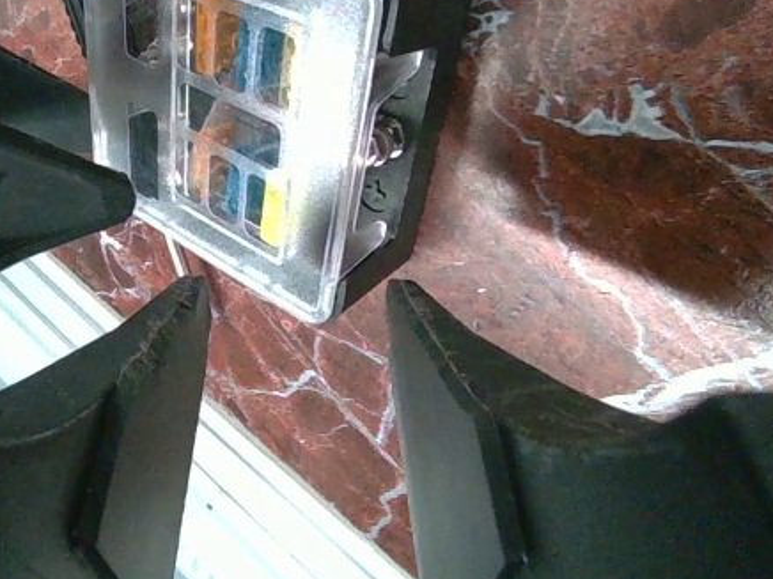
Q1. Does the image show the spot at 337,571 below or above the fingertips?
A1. Below

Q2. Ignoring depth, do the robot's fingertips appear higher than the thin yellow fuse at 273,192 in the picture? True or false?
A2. False

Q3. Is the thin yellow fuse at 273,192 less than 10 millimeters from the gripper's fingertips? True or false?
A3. False

